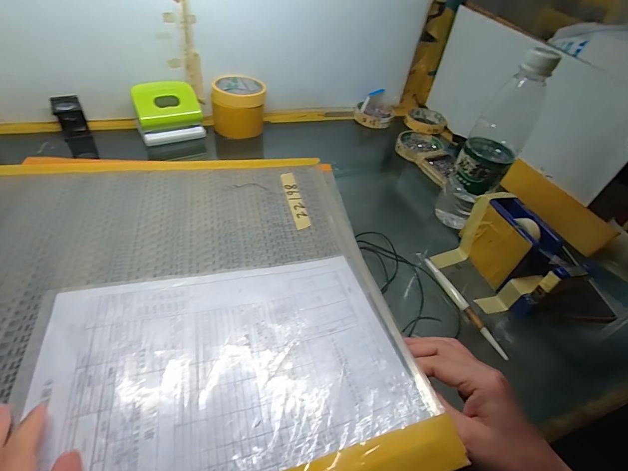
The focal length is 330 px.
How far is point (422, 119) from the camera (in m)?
0.721
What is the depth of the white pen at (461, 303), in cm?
37.3
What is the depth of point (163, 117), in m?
0.525
